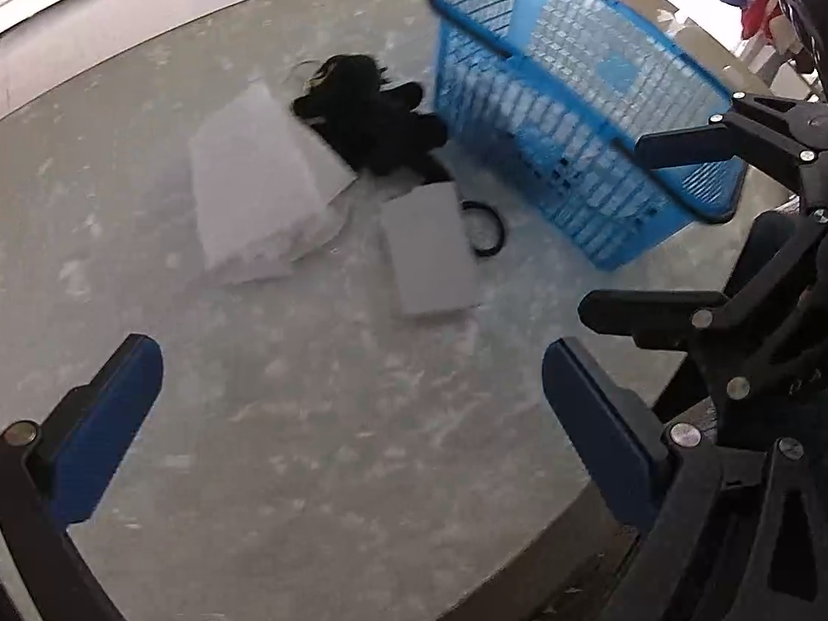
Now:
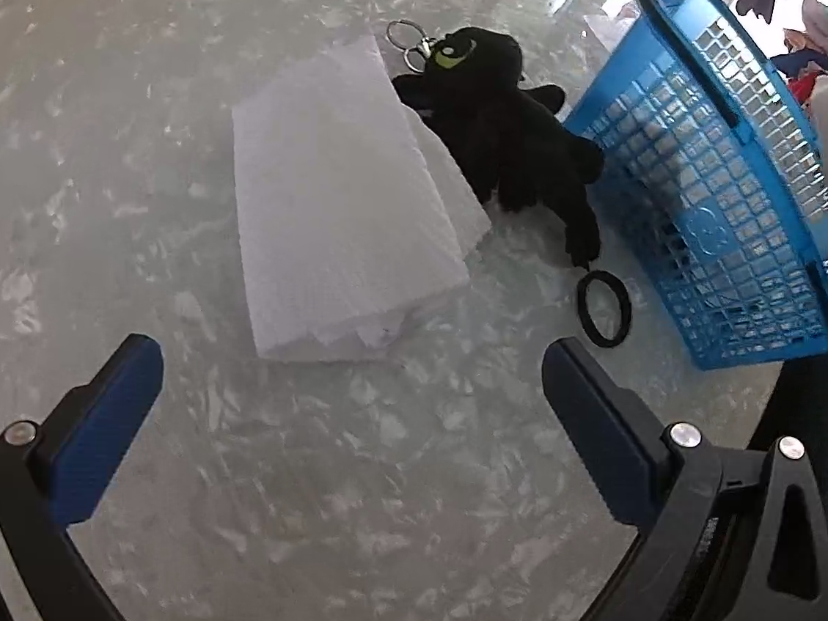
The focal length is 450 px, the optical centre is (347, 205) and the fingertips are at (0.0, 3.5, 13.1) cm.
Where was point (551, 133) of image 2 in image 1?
[401, 116]
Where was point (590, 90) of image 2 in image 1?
[437, 74]
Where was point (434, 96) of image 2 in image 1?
[325, 109]
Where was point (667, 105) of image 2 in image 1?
[470, 63]
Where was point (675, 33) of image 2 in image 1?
[439, 3]
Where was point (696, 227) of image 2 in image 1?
[529, 145]
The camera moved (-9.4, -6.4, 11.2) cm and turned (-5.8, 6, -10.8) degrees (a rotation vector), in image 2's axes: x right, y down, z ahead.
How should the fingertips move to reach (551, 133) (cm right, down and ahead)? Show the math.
Same point in image 1: (401, 116)
Lens distortion: too large to triangulate
Depth ~ 23.4 cm
Right of the camera ~ 11.5 cm
Down from the camera ~ -4.1 cm
From the fingertips = (right, down, depth) - fingertips = (11.5, -4.1, 23.4) - (0.0, 3.5, 13.1) = (11.5, -7.6, 10.3) cm
Would closing now pinch that exact spot? no
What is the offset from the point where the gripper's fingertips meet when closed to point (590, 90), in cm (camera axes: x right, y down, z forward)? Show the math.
Same point in image 1: (437, 74)
Lens distortion: too large to triangulate
Depth ~ 24.4 cm
Right of the camera ~ 15.1 cm
Down from the camera ~ -7.1 cm
From the fingertips = (right, down, depth) - fingertips = (15.1, -7.1, 24.4) - (0.0, 3.5, 13.1) = (15.1, -10.6, 11.3) cm
Would closing now pinch that exact spot? no
